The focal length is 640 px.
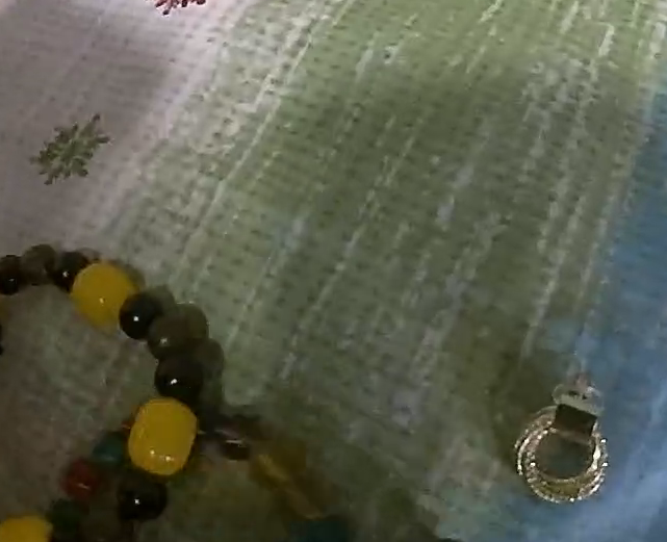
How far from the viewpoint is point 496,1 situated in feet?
0.525

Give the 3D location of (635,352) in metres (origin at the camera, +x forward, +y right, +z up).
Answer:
(0.118, 0.060, -0.014)

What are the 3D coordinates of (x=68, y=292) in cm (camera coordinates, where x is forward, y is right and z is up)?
(13.9, -6.1, -0.3)

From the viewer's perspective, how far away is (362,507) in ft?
0.375

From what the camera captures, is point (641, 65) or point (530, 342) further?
point (641, 65)

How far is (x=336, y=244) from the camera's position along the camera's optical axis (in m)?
0.136

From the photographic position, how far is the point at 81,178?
0.152 metres

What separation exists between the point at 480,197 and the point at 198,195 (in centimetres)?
6.3

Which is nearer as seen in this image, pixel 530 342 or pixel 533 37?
pixel 530 342

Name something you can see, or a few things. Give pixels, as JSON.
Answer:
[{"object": "gold double-ring pendant", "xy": [563, 452]}]

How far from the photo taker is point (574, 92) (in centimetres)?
14.5

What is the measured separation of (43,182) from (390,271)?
0.093 m

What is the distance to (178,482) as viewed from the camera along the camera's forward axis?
12.0cm

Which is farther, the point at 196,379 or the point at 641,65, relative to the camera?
the point at 641,65

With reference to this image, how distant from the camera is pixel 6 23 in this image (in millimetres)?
184

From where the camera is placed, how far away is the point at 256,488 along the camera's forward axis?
0.387ft

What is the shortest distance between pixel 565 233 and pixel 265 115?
75 millimetres

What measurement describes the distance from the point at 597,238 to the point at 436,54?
2.41 inches
